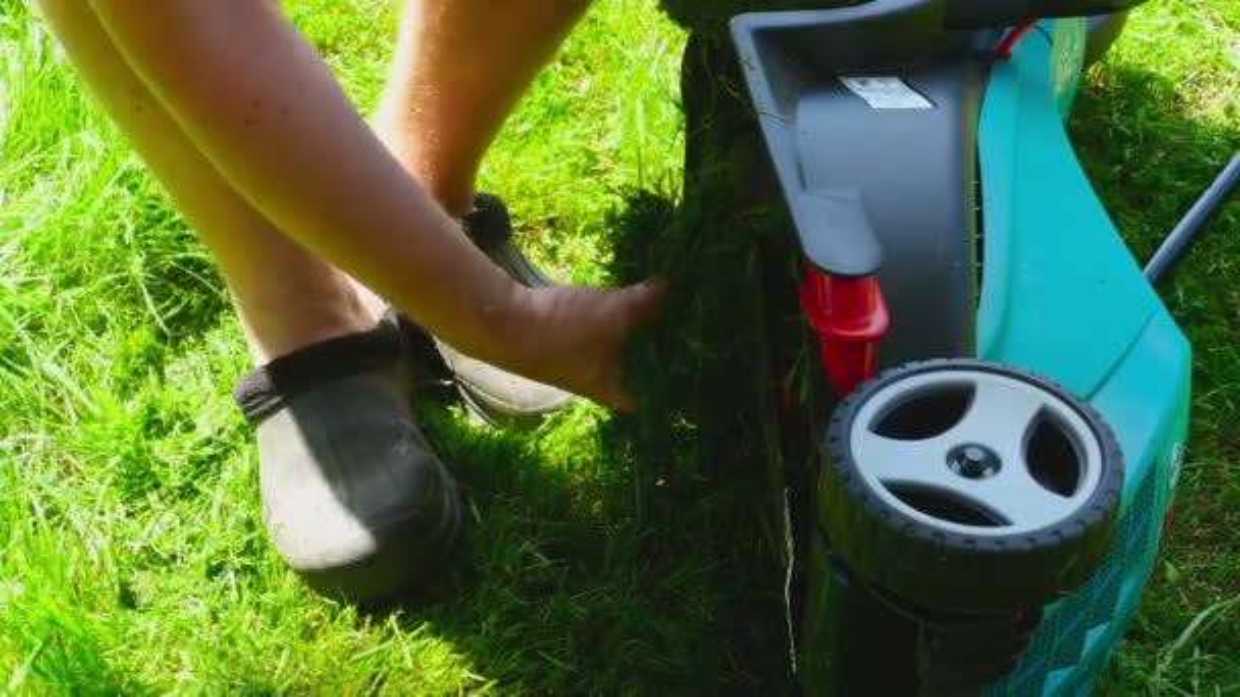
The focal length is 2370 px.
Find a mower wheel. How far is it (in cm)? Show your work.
Pixel: (969, 488)
Edge pixels: (822, 471), (1116, 504)
Apparent span = √((1116 - 822)² + (504 - 471)²) = 296 px
Real span ≈ 16.3 cm
Depth = focal length · real span / apparent span = 2370 · 16.3 / 296 = 130.5 cm
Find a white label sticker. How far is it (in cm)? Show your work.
Pixel: (886, 92)
Edge pixels: (841, 80), (933, 104)
Apparent span = √((933 - 841)² + (104 - 80)²) = 95 px
Real span ≈ 6.3 cm
Depth = focal length · real span / apparent span = 2370 · 6.3 / 95 = 157.2 cm
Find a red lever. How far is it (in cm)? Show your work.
Pixel: (845, 325)
Edge pixels: (835, 276), (855, 388)
Apparent span = √((855 - 835)² + (388 - 276)²) = 114 px
Real span ≈ 6.8 cm
Depth = focal length · real span / apparent span = 2370 · 6.8 / 114 = 141.4 cm
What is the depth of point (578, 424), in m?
2.051
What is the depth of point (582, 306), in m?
1.781
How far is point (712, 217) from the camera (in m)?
1.749
